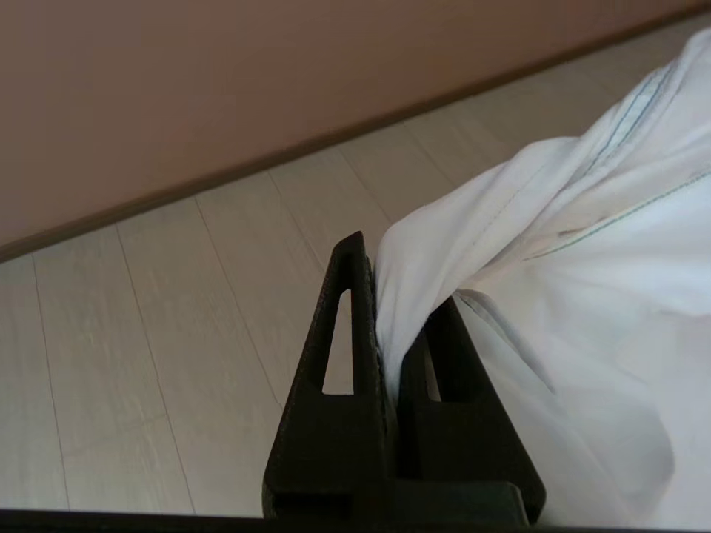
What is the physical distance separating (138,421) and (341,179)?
71.3 centimetres

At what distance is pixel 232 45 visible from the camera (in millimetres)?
905

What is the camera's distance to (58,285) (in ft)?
3.528

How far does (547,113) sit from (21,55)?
120.7 cm

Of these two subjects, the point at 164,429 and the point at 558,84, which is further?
the point at 558,84

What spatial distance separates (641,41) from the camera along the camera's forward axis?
1452 millimetres

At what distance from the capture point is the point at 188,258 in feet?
3.598

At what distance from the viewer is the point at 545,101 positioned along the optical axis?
1.350 m

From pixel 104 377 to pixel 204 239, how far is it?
0.372 m

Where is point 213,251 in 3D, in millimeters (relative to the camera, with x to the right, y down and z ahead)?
(-328, -36, 1103)

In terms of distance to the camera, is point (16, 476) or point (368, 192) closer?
point (16, 476)

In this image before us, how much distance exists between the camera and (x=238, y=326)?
99.7 cm

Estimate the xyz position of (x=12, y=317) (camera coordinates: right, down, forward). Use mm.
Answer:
(-772, 114, 1037)

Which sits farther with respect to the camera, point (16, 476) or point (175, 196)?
point (175, 196)

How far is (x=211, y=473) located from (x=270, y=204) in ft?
2.039

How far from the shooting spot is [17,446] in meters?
0.882

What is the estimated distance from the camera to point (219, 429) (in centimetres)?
88.0

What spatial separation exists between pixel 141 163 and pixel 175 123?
12.5cm

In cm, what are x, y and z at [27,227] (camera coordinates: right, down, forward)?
(-72.9, -8.7, 103.1)

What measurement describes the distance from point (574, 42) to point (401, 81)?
1.694 feet

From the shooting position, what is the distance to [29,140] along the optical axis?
34.57 inches
